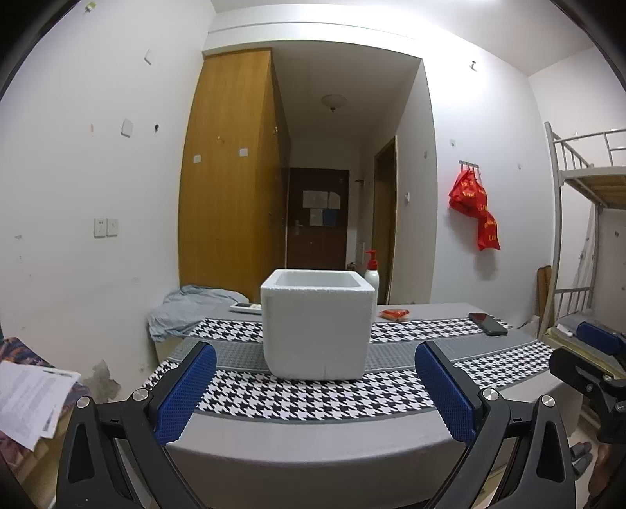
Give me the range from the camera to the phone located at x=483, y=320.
From the viewpoint of this photo, the phone located at x=483, y=320 is 60.1 cm away.
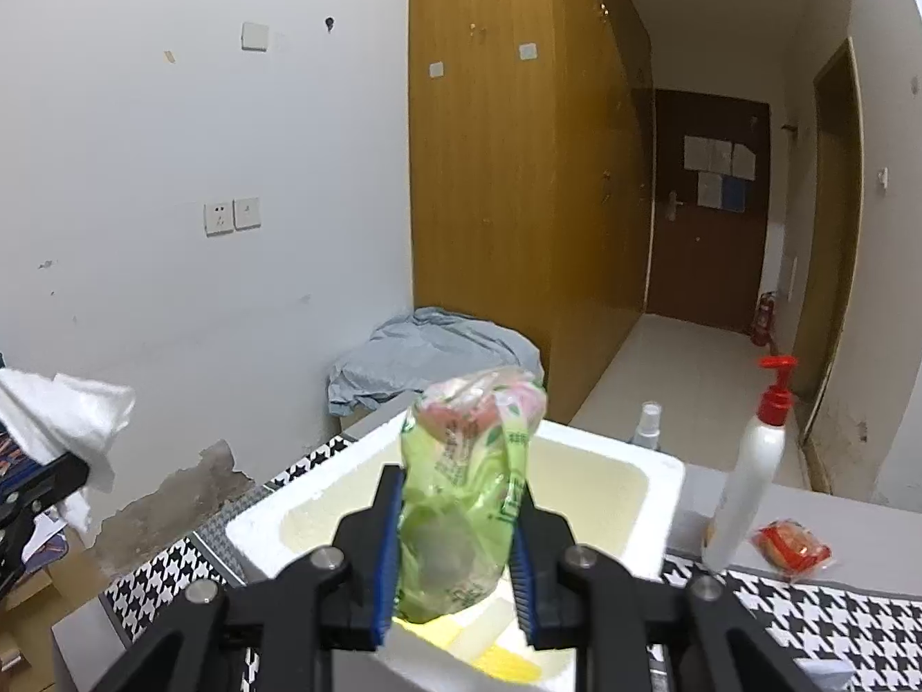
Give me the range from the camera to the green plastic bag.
From the viewpoint of this photo, the green plastic bag is 11.2 cm away.
